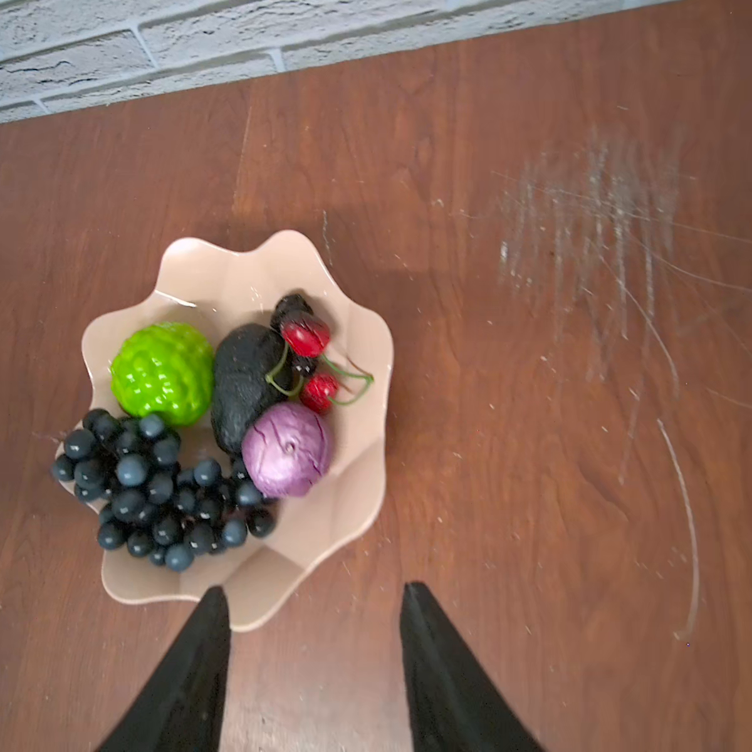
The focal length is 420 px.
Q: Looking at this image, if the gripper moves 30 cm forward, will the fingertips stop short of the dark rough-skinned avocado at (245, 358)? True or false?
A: false
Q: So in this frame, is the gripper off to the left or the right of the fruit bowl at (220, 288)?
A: right
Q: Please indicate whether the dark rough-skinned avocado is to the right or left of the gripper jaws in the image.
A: left
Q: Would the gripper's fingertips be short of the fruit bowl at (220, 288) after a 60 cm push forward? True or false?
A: false
